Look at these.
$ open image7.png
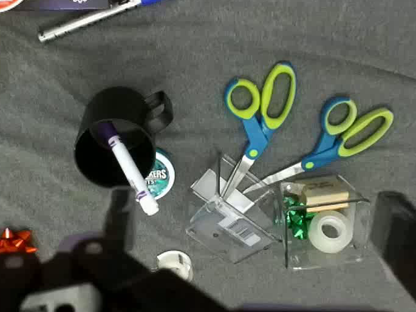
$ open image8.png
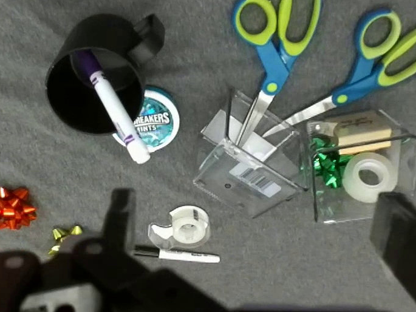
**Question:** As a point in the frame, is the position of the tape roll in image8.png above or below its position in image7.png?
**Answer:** above

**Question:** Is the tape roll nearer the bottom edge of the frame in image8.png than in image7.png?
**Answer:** no

